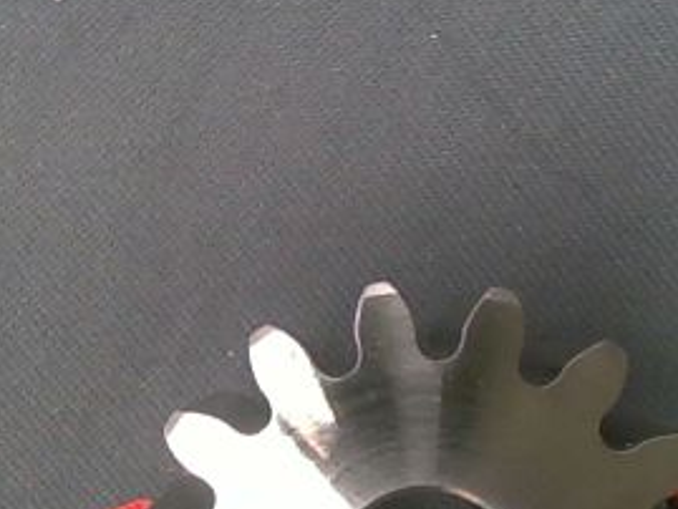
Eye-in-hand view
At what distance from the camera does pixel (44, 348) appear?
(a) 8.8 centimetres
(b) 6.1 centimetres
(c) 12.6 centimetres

c

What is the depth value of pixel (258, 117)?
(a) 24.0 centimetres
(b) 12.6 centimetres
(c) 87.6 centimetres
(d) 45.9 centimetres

b

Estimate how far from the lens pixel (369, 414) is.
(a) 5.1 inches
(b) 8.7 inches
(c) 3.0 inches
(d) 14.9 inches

c

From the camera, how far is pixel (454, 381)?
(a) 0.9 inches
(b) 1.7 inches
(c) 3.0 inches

c

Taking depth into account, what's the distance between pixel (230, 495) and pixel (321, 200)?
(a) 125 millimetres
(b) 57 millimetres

b

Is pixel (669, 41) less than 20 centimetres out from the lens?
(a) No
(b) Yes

b

